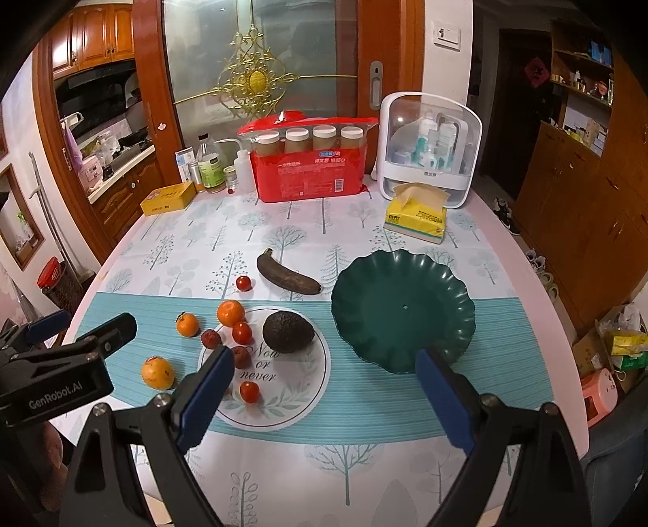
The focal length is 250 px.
Operator: So how far away from us is the spot at (148, 253) in this picture?
Robot: 50.8 centimeters
Operator: camera to the spot at (285, 396) distance pls
Robot: 29.9 centimeters
Operator: So how far away from us is the spot at (399, 416) in this picture?
Robot: 27.5 centimeters
Operator: Tell me the distance from the camera to the spot at (398, 129).
Robot: 49.1 centimeters
